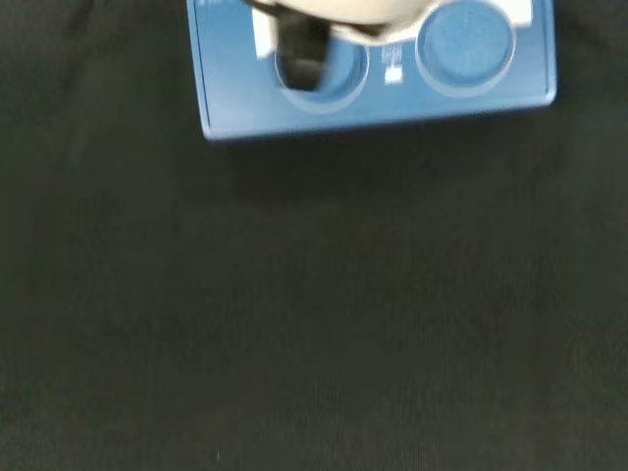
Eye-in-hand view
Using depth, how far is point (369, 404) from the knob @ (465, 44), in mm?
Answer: approx. 164 millimetres
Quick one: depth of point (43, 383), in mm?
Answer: approx. 282 millimetres
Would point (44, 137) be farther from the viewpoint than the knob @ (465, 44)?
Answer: yes
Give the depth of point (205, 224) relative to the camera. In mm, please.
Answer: approx. 293 millimetres
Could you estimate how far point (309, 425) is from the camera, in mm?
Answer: approx. 265 millimetres
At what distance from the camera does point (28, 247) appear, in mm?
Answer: approx. 299 millimetres
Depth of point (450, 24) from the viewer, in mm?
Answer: approx. 263 millimetres
